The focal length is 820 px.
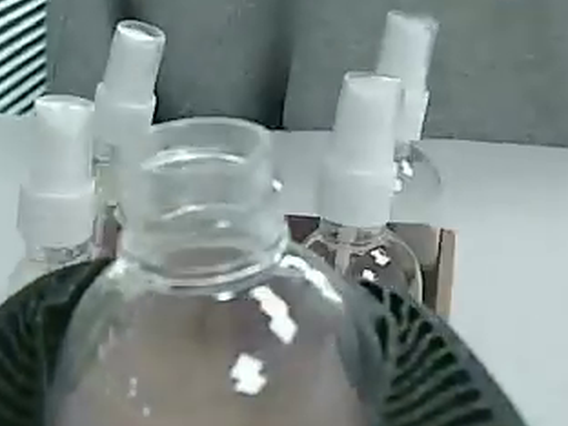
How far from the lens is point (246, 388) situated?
0.349 ft

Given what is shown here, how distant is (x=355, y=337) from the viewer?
11.3 centimetres

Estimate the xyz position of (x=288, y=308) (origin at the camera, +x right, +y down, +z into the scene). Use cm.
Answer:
(0.1, 1.3, 11.0)

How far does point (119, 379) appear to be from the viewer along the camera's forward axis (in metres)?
0.105

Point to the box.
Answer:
(430,252)

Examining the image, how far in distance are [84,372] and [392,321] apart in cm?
4.1

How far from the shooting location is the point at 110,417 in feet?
0.344

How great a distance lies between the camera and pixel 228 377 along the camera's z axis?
0.106m

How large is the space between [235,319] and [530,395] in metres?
0.292

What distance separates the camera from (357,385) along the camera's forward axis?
0.361 ft

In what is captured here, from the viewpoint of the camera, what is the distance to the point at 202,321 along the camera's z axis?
0.350 feet

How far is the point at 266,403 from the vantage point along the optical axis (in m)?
0.107

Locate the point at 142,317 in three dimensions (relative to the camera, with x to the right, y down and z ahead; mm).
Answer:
(-18, 14, 107)
